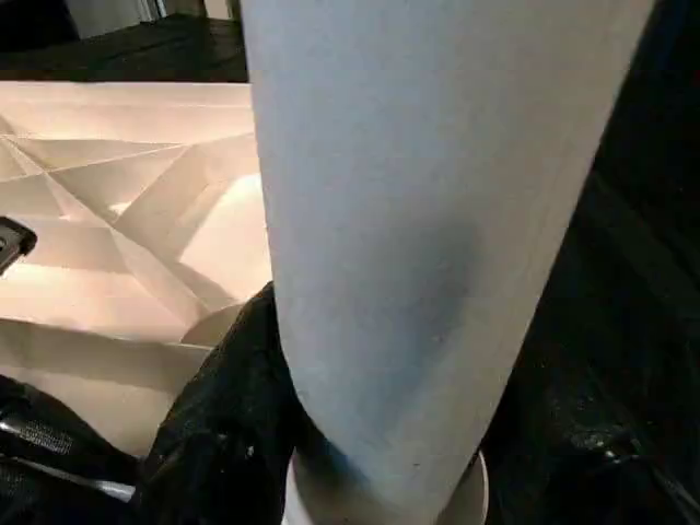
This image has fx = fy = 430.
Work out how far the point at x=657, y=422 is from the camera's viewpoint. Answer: Approximately 19.2 centimetres.
